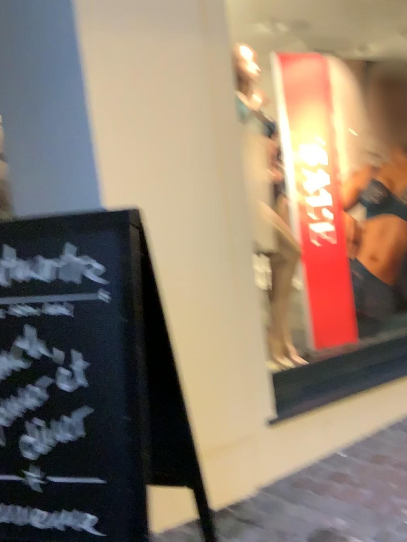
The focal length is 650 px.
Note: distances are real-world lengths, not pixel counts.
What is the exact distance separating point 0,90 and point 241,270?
149 centimetres

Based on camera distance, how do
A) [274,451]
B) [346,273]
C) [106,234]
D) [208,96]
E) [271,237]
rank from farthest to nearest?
[346,273]
[271,237]
[274,451]
[208,96]
[106,234]

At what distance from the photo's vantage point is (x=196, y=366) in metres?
2.52

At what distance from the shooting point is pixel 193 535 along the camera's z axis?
2338 mm

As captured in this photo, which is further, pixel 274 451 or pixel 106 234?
pixel 274 451

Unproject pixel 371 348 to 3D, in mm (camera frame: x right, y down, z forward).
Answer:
(884, 410, 3357)

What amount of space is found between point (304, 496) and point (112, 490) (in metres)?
1.05

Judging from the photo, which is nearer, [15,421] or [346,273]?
[15,421]

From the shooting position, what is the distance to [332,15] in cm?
454

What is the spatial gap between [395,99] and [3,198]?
264 centimetres

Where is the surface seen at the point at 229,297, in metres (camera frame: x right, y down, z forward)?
(0.11, 0.11, 2.63)

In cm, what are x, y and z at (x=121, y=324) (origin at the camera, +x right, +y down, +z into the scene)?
(-23, 15, 178)

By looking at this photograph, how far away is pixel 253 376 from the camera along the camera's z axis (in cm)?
272

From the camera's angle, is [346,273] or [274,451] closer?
[274,451]

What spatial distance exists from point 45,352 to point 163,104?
1086 mm

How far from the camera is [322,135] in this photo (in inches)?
158

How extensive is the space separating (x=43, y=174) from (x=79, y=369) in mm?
1195

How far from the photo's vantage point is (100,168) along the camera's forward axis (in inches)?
91.2

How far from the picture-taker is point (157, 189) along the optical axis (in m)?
2.44

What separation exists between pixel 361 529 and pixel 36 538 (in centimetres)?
112

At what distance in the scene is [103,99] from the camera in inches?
91.6

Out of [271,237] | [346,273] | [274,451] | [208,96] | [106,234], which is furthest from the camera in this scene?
[346,273]

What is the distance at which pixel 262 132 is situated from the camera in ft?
11.8
